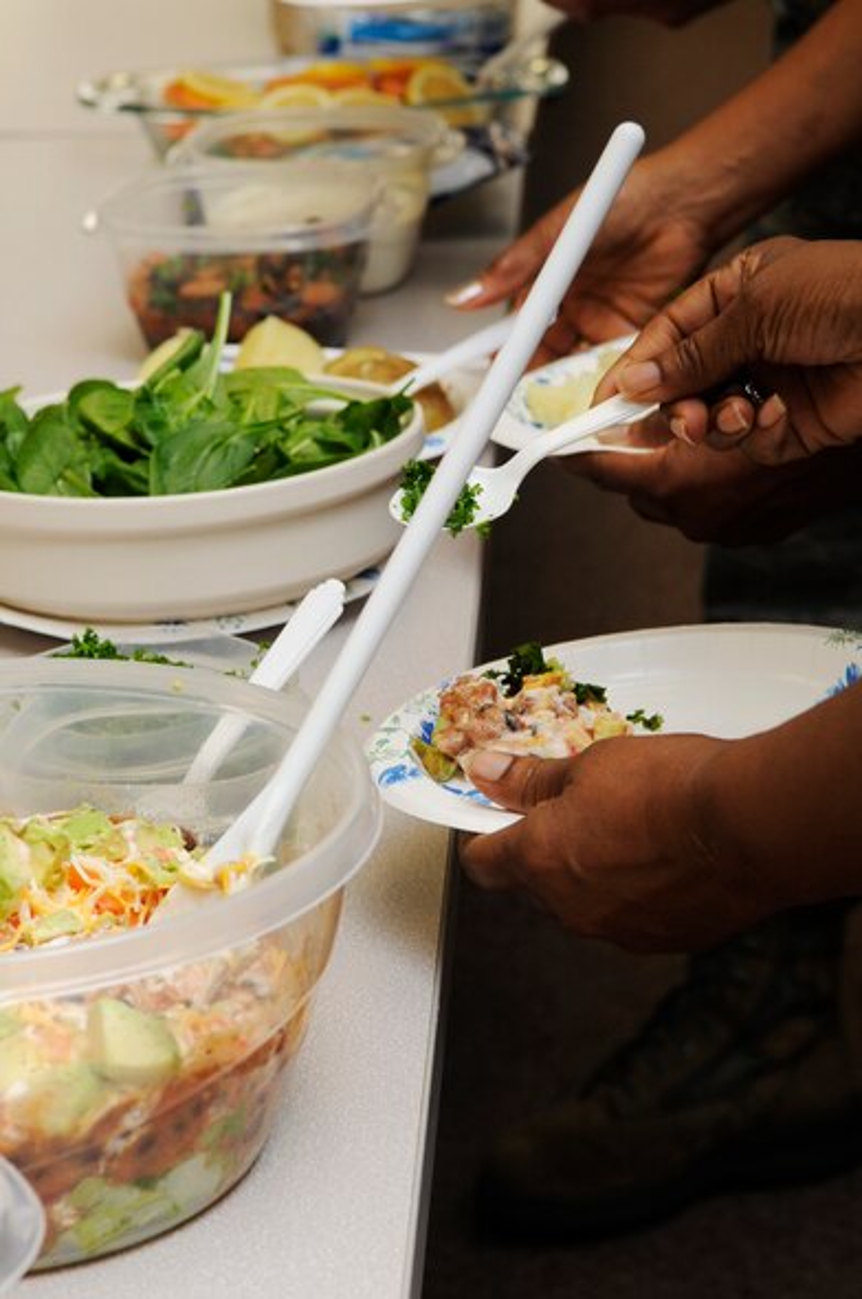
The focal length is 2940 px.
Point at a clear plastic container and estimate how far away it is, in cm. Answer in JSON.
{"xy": [242, 247], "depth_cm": 160.3}
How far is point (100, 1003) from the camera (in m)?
0.954
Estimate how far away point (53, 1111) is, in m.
0.953
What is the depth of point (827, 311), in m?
1.256
